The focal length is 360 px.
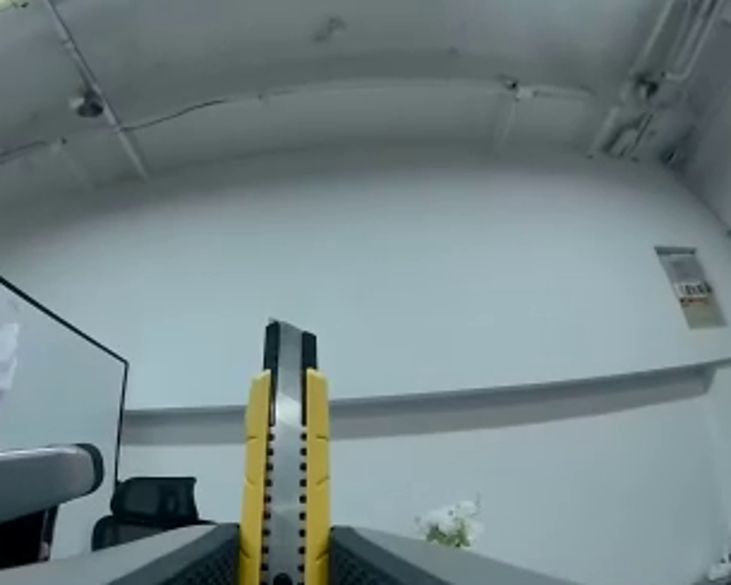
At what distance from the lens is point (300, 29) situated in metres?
1.854

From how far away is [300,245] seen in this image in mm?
1918

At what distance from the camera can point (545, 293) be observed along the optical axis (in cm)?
185.3

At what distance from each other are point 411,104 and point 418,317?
1.356m

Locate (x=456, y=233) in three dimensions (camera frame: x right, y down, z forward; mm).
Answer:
(496, -322, 2011)

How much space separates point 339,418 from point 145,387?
95.3 centimetres

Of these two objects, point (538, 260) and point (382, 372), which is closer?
point (382, 372)

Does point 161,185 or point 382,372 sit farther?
point 161,185

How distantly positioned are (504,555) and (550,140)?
8.447 feet

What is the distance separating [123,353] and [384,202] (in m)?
1.648

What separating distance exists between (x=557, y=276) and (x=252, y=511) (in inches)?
83.11

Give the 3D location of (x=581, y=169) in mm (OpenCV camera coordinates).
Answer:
(1486, -868, 2394)

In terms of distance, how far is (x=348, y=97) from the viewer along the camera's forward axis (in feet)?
6.908

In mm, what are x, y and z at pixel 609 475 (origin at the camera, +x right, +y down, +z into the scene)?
(1236, 830, 1518)

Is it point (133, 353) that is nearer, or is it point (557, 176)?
point (133, 353)

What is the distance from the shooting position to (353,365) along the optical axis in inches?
62.68

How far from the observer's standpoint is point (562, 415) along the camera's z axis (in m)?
1.662

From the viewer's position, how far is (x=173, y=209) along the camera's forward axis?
204.3cm

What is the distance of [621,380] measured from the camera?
177.8 centimetres

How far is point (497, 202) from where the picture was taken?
2154 mm

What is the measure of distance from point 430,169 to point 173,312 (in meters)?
1.726

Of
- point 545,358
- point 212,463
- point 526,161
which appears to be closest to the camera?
point 212,463

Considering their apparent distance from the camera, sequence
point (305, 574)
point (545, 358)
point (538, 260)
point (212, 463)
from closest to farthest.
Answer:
point (305, 574), point (212, 463), point (545, 358), point (538, 260)
